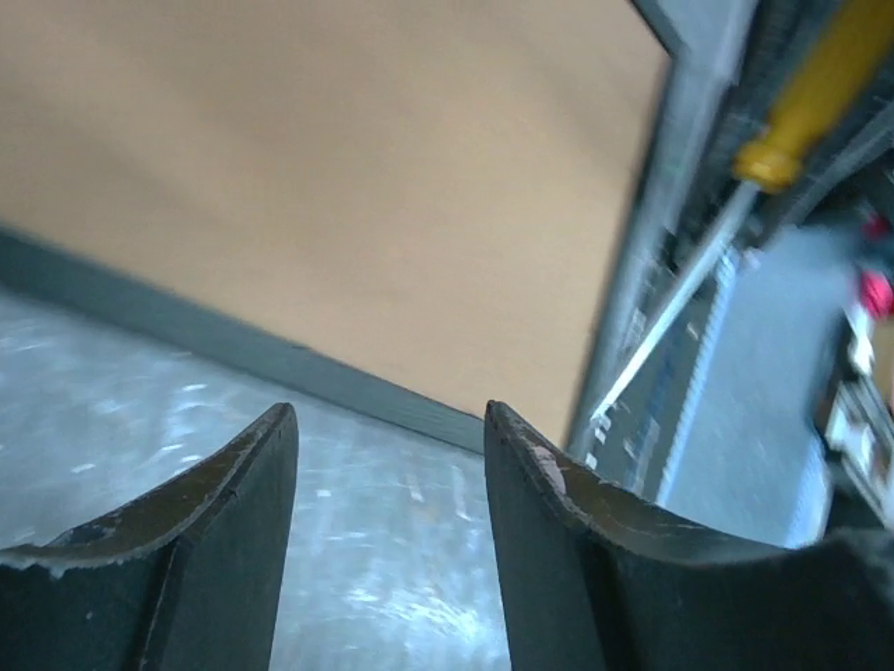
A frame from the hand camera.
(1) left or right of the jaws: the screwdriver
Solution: right
